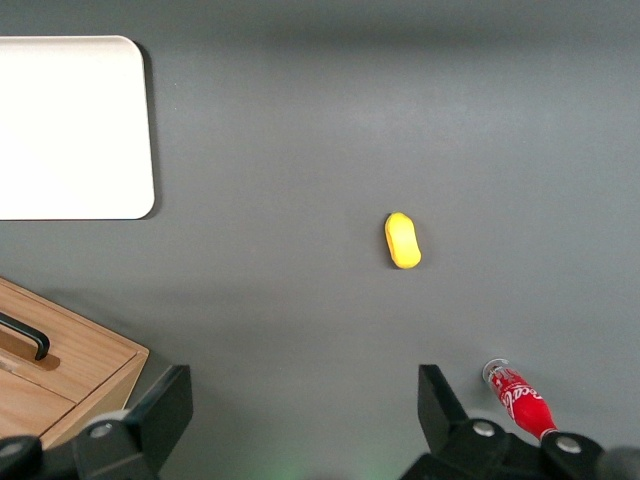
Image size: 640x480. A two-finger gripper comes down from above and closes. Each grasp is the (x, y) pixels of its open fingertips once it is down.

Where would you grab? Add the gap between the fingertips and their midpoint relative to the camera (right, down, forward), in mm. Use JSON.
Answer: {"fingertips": [[507, 419], [558, 406]], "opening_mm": 71, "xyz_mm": [284, 235, 520]}

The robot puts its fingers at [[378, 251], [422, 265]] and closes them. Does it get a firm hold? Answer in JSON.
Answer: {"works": true}

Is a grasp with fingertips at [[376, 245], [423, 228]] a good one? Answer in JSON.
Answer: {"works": true}

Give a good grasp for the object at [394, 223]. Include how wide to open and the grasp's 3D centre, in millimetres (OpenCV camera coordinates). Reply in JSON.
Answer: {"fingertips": [[380, 243], [419, 236]], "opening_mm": 61, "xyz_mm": [114, -1, 586]}

